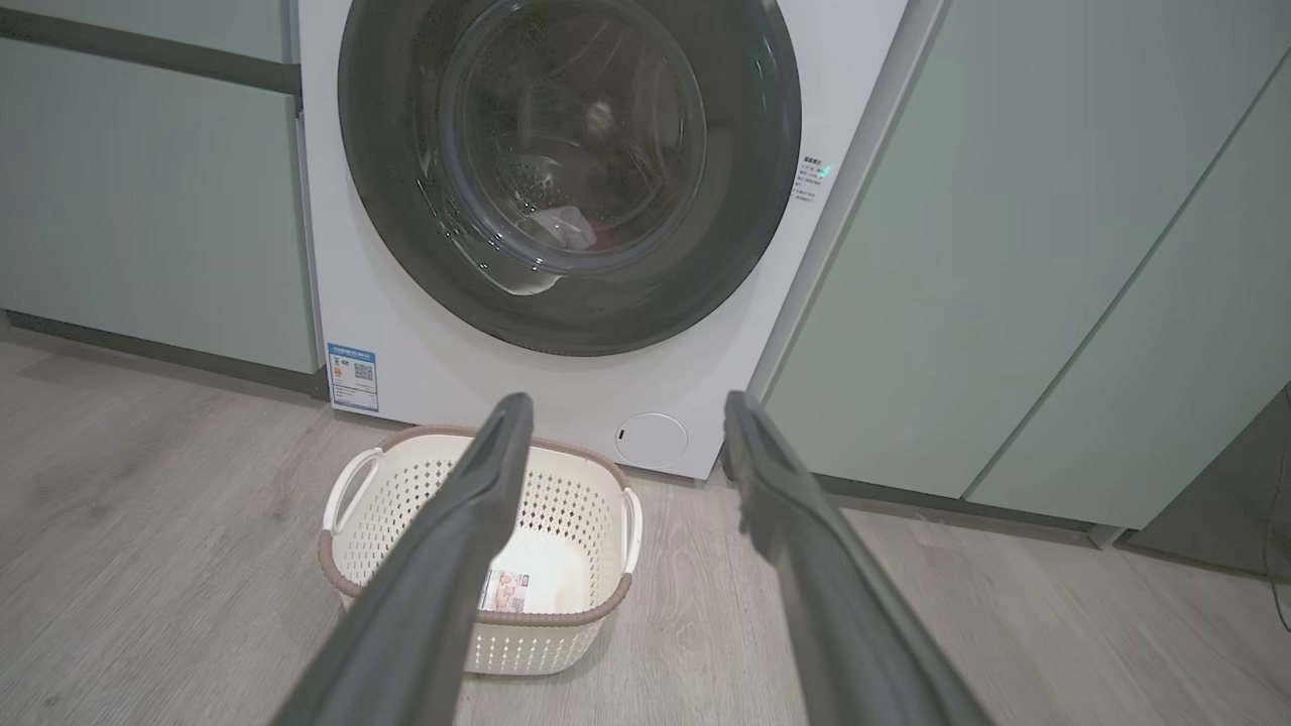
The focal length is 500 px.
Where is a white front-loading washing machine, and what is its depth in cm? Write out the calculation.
Position in the image: (576, 152)
Edge pixels: (313, 238), (809, 238)
Size in pixels = 809 - 313 = 496 px
Real size ~ 61.4 cm
Distance from the camera = focal length * real size / size in pixels = 500 * 61.4 / 496 = 61.9 cm
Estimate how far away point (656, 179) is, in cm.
58.1
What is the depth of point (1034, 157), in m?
0.56
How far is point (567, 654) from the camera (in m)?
0.49
